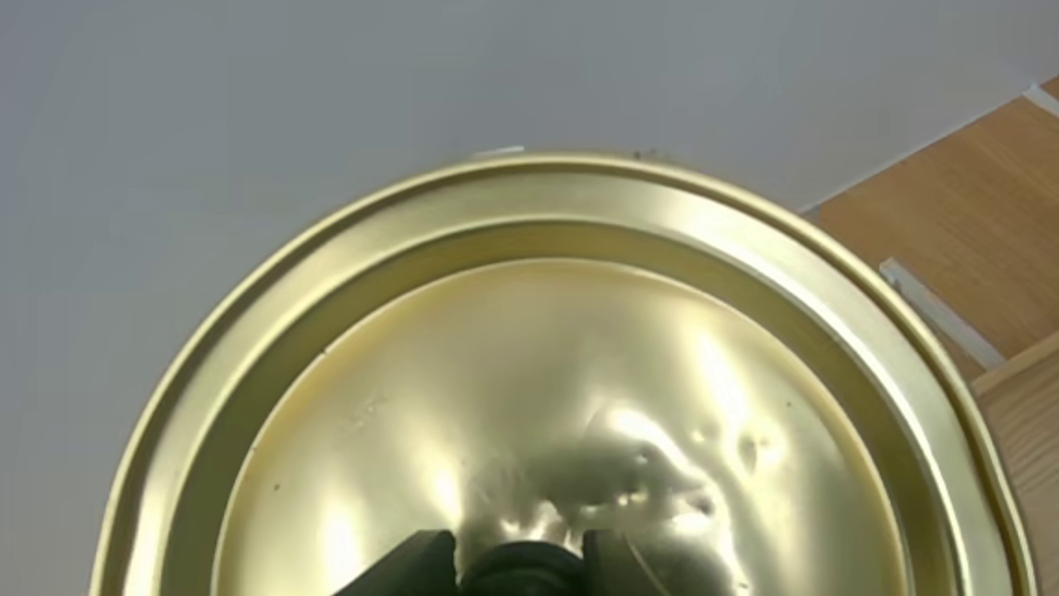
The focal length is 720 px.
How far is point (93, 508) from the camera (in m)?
0.34
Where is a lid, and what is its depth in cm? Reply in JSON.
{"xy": [552, 348], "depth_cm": 14.2}
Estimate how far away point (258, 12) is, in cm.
22.0
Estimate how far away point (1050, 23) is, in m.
0.42
